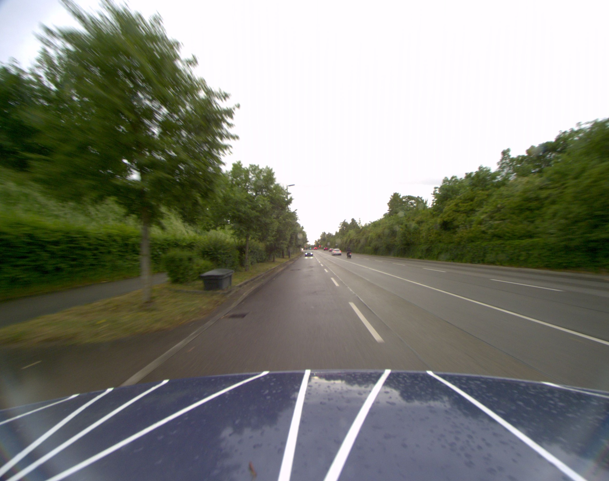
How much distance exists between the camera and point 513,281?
9.95 metres

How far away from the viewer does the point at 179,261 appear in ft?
26.5

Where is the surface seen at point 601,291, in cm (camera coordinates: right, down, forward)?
(956, 165, 740)

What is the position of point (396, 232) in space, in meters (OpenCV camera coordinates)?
(13.30, -1.11, 34.02)

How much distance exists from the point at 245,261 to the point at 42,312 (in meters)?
8.74

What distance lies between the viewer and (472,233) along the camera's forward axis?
1700 cm

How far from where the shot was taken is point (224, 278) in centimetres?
761

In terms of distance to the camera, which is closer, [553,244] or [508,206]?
[553,244]

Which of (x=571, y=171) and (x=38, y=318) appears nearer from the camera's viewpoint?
(x=38, y=318)

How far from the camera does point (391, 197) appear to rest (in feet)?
254

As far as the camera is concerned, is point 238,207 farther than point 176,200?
Yes

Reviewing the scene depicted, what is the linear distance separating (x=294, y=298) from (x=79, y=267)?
730 centimetres

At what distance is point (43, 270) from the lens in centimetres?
691

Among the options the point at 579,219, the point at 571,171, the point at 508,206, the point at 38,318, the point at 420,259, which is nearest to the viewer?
the point at 38,318

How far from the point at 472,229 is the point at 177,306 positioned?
20310 millimetres

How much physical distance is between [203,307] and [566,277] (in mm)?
14313

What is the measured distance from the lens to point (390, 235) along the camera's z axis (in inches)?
1342

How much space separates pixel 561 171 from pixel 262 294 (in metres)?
15.9

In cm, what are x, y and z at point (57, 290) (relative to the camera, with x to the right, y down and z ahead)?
(-741, 152, 717)

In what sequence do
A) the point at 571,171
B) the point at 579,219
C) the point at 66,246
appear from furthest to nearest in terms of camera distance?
the point at 571,171 → the point at 579,219 → the point at 66,246

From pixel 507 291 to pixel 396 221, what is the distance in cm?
2736

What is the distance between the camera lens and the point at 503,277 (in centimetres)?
1119

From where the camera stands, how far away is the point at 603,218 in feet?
29.5
